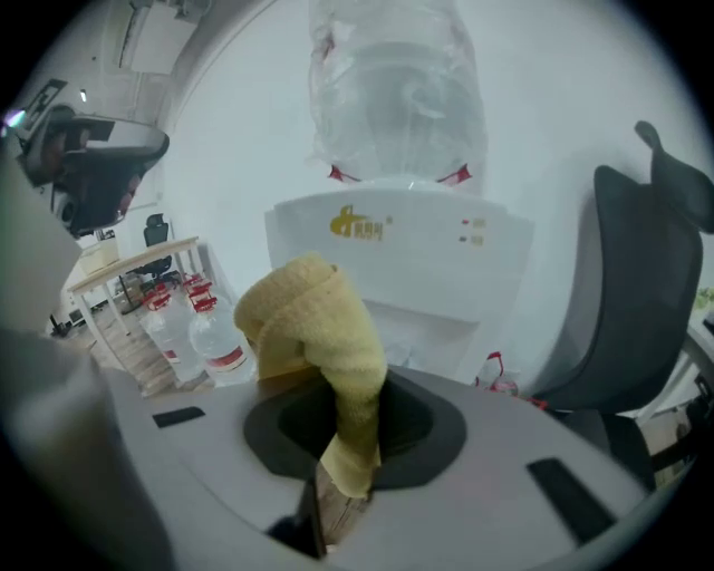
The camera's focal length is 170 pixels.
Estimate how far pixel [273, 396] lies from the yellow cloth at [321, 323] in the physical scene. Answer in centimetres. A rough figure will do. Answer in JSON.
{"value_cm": 4}
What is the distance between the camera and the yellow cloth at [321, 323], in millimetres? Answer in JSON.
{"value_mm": 75}
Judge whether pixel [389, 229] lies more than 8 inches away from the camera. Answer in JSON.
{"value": false}
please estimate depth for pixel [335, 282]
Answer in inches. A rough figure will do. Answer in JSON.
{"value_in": 3}
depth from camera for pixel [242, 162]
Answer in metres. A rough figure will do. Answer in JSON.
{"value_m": 0.57}
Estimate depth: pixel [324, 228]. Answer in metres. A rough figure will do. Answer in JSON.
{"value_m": 0.16}
